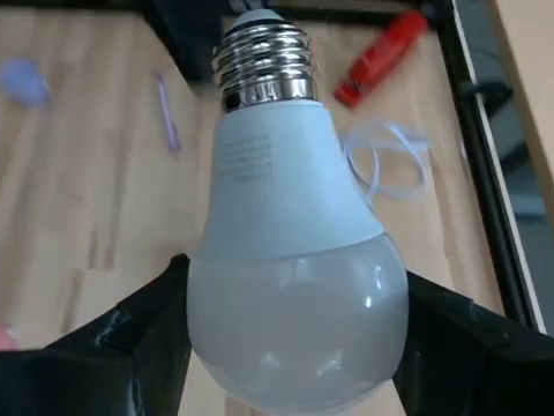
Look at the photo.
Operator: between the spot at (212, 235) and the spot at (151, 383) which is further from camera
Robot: the spot at (212, 235)
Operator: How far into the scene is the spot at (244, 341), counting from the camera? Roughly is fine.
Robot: 8 centimetres
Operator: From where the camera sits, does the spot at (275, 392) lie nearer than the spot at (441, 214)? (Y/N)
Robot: Y
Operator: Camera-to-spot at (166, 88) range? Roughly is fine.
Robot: 51 centimetres
